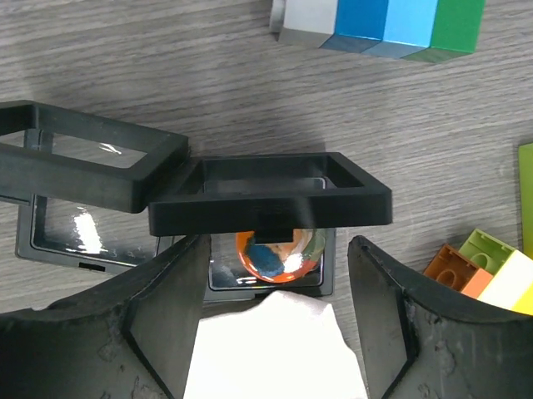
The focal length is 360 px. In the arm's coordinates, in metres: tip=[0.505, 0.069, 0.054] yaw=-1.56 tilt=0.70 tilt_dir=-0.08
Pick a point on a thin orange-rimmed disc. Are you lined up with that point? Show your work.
Thin orange-rimmed disc: at (298, 253)
Where the gripper would land if it went straight down: (273, 220)
Error right in the image ≈ 0.011 m
Error up in the image ≈ -0.012 m
Image right, in the arm's axes = (cos(yaw), sin(yaw)) = (cos(-1.56), sin(-1.56)) = (0.011, -1.000)
Image up, in the arm's axes = (-sin(yaw), cos(yaw)) = (1.000, 0.011)
Move = error right × image right + error up × image up = 0.011 × (0.011, -1.000) + (-0.012) × (1.000, 0.011) = (-0.012, -0.011) m
Target = tip + move = (0.505, 0.069) + (-0.012, -0.011) = (0.493, 0.058) m
Distance to move = √((-0.012)² + (-0.011)²) = 0.016 m
Lined up (within 0.02 m)? 0.016 < 0.02, so yes
